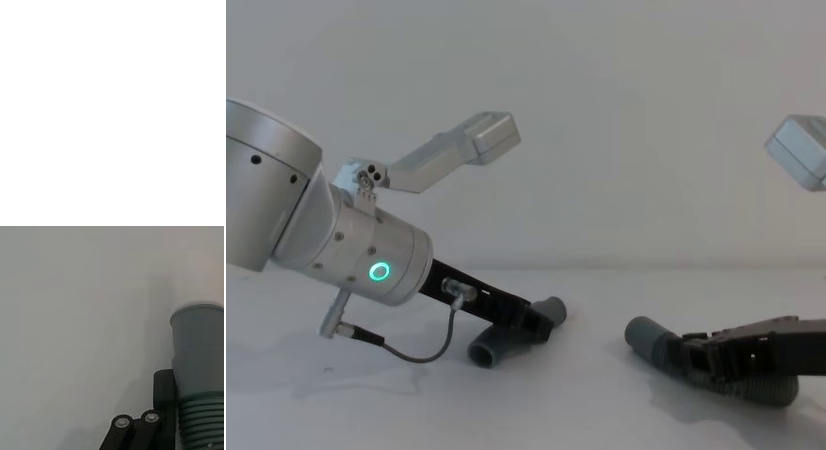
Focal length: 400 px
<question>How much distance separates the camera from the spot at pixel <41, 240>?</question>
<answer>around 0.193 meters</answer>
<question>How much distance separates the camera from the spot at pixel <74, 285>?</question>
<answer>around 0.183 meters</answer>
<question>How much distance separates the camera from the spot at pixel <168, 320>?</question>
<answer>around 0.175 meters</answer>
